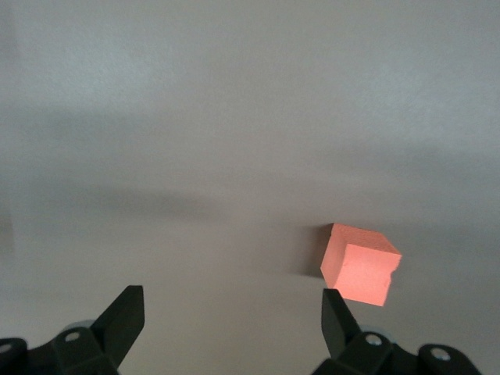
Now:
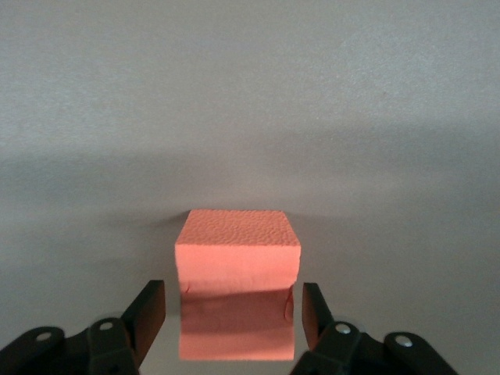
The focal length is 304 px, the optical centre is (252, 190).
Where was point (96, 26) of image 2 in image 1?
[315, 126]
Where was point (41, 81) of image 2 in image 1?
[280, 147]
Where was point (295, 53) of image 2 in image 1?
[410, 157]
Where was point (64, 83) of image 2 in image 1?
[291, 149]
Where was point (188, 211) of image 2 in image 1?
[330, 224]
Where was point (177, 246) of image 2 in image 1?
[348, 244]
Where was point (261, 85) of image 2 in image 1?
[388, 169]
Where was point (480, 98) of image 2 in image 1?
out of view
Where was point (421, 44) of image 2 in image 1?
[476, 164]
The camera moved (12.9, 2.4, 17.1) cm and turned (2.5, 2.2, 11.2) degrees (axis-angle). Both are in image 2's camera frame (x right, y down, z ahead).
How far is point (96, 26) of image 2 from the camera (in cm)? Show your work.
Same point in image 1: (315, 126)
Lens distortion: small
With the camera's turn undone = (315, 126) rotated by (-2.5, -2.2, -11.2) degrees = (290, 130)
Parallax in x = 290 - 96 = 194 px
Pixels from centre = 290 - 252 = 38 px
Depth = (focal length * move right - pixels from centre * move ahead) / parallax = (304 * 12.9 - 38 * 17.1) / 194 = (3921.6 - 649.8) / 194 = 3271.8 / 194 = 16.9 cm
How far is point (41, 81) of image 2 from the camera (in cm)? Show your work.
Same point in image 1: (280, 147)
Lens distortion: small
With the camera's turn undone = (280, 147) rotated by (-2.5, -2.2, -11.2) degrees = (261, 157)
Parallax in x = 261 - 41 = 220 px
Pixels from centre = 261 - 252 = 9 px
Depth = (focal length * move right - pixels from centre * move ahead) / parallax = (304 * 12.9 - 9 * 17.1) / 220 = (3921.6 - 153.9) / 220 = 3767.7 / 220 = 17.1 cm
